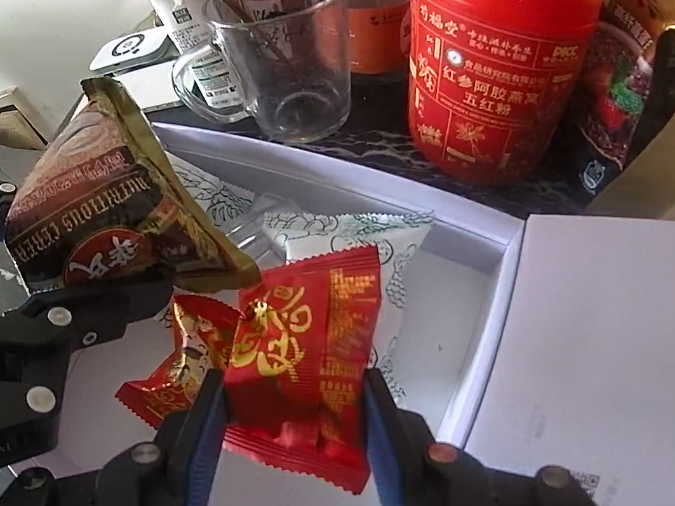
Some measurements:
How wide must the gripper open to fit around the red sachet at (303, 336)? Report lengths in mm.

~39 millimeters.

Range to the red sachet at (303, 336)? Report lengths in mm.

~110 millimeters.

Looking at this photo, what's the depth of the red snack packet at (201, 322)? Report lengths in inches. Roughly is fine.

~8 inches.

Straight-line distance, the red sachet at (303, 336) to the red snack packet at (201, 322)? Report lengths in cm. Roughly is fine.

~10 centimeters.

